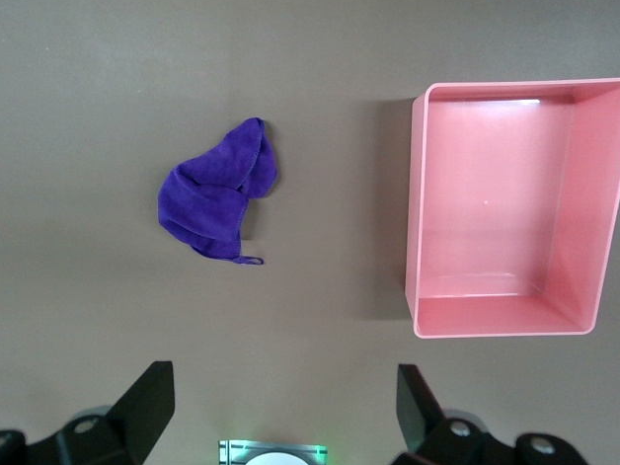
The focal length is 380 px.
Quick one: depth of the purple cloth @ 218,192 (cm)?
About 51.6 cm from the camera.
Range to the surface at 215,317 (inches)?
The camera is 24.6 in from the surface at 215,317.
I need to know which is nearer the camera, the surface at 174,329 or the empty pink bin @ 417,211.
The empty pink bin @ 417,211 is nearer the lens.
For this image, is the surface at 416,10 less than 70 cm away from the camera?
yes
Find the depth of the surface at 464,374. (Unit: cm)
Maybe 64.4 cm.
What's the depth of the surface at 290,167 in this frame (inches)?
Roughly 21.7 in from the viewpoint.
